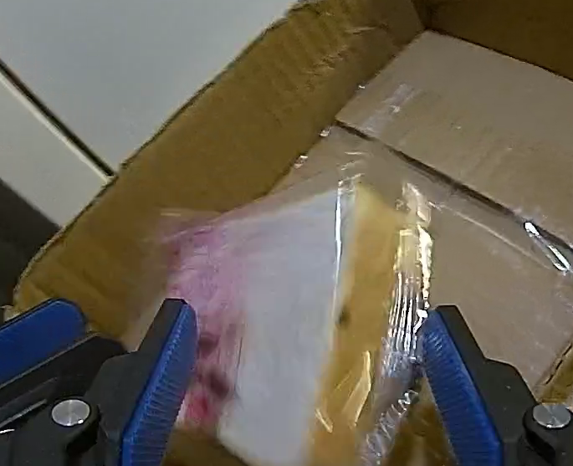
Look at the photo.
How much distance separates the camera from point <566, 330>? Approx. 15.5 centimeters.
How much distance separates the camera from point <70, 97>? Approx. 24.5 centimeters.
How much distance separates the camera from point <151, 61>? Approx. 26.7 centimeters.
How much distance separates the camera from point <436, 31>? Approx. 25.4 centimeters.
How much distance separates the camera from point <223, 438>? Approx. 11.7 centimeters.
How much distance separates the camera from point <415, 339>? Approx. 11.7 centimeters.
